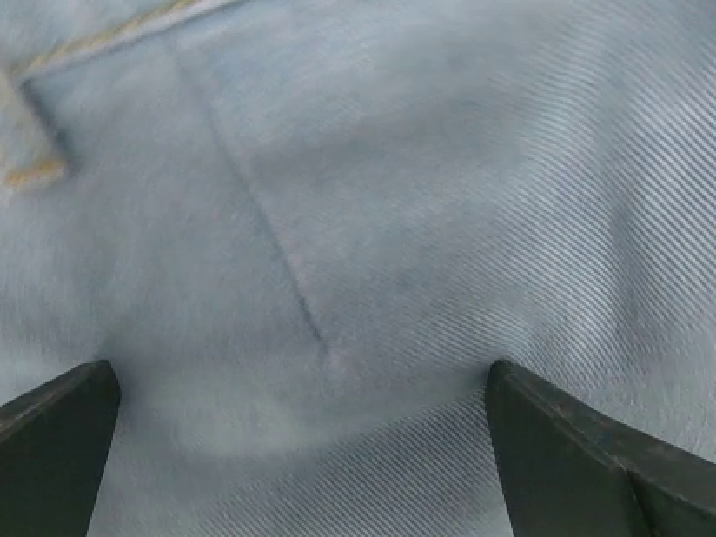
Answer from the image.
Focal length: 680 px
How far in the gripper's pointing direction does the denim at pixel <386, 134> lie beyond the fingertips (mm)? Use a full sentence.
In the gripper's forward direction, the gap from the tips to the denim at pixel <386, 134> measures 26 millimeters.
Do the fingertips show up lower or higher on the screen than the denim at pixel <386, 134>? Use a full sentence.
In the photo, the fingertips appear lower than the denim at pixel <386, 134>.
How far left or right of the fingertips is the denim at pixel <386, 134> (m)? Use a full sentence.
The arm's lateral step to align the jaws with the denim at pixel <386, 134> is 0.018 meters right.
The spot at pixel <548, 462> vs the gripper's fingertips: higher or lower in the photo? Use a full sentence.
The spot at pixel <548, 462> is lower in the photo.
